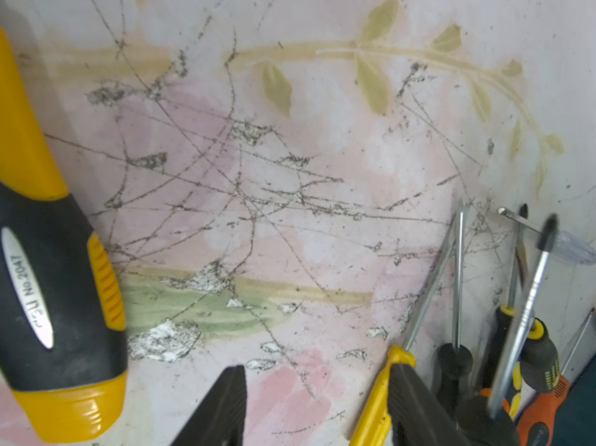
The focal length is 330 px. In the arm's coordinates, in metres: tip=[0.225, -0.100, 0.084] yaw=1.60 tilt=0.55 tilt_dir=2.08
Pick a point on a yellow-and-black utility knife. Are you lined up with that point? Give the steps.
Yellow-and-black utility knife: at (25, 252)
Going straight down, the gripper lands at: (247, 281)
Gap right in the image ≈ -0.072 m
Gap up in the image ≈ 0.034 m
Image right, in the arm's axes = (cos(yaw), sin(yaw)) = (cos(1.60), sin(1.60)) = (-0.029, 1.000)
Image up, in the arm's axes = (-sin(yaw), cos(yaw)) = (-1.000, -0.029)
Move = gap right · image right + gap up · image up = -0.072 · (-0.029, 1.000) + 0.034 · (-1.000, -0.029) = (-0.032, -0.073) m
Goal = tip + move = (0.225, -0.100) + (-0.032, -0.073) = (0.193, -0.173) m
Length of the move = √((-0.032)² + (-0.073)²) = 0.080 m
Lined up (within 0.02 m)? 0.080 ≥ 0.02, so no
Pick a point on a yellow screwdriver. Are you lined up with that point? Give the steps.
Yellow screwdriver: at (374, 425)
Going straight down, the gripper lands at: (247, 281)
Gap right in the image ≈ 0.070 m
Gap up in the image ≈ -0.100 m
Image right, in the arm's axes = (cos(yaw), sin(yaw)) = (cos(1.60), sin(1.60)) = (-0.029, 1.000)
Image up, in the arm's axes = (-sin(yaw), cos(yaw)) = (-1.000, -0.029)
Move = gap right · image right + gap up · image up = 0.070 · (-0.029, 1.000) + (-0.100) · (-1.000, -0.029) = (0.098, 0.073) m
Goal = tip + move = (0.225, -0.100) + (0.098, 0.073) = (0.323, -0.027) m
Length of the move = √(0.098² + 0.073²) = 0.122 m
Lined up (within 0.02 m)? 0.122 ≥ 0.02, so no
